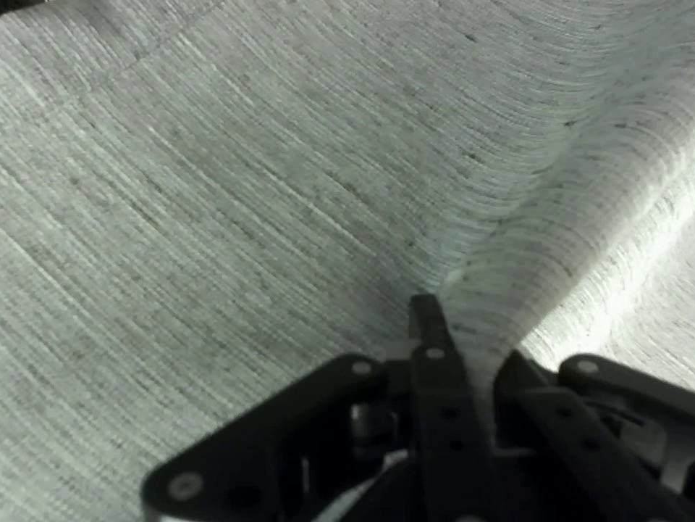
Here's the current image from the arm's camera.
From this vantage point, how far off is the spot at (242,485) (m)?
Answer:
Close to 0.087 metres.
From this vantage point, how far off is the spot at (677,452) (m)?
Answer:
Close to 0.104 metres.
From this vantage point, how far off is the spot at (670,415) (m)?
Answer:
Close to 0.105 metres.
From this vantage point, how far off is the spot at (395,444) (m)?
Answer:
Close to 0.124 metres.
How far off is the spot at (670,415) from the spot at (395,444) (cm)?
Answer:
It's about 5.7 centimetres.
